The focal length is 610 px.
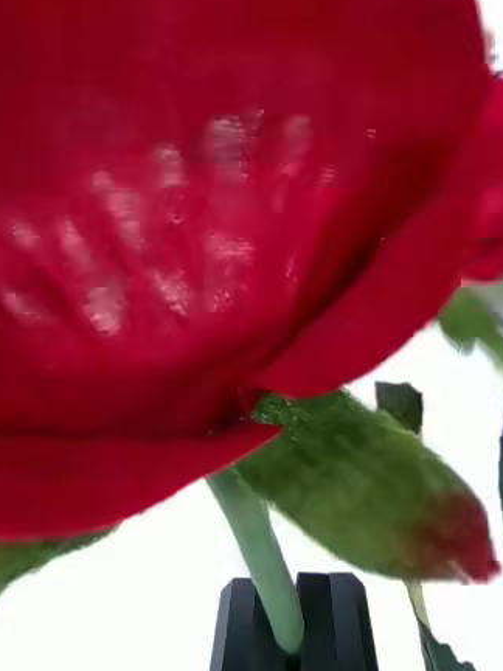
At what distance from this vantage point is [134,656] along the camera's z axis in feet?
1.17

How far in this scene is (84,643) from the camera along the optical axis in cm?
35.4

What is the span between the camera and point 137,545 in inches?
13.66

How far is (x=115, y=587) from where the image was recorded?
1.148 ft

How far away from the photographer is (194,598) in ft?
1.16

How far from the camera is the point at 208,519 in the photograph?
0.35 meters

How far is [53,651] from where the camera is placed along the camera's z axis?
353mm

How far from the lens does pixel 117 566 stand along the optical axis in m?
0.35
